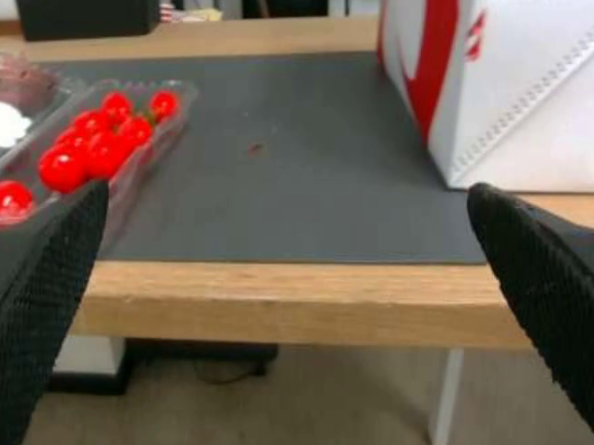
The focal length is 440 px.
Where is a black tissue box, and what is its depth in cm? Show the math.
Pixel: (77, 6)
Opposite edges: (18, 10), (159, 3)
Size in the image = √((159 - 18)² + (10 - 3)²) = 141 px
Real size ≈ 24.1 cm
Depth = focal length × real size / size in the image = 440 × 24.1 / 141 = 75.2 cm
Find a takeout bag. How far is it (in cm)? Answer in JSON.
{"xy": [528, 47], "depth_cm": 25.1}
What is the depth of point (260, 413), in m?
1.186
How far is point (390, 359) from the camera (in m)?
1.295
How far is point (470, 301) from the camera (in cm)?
20.5
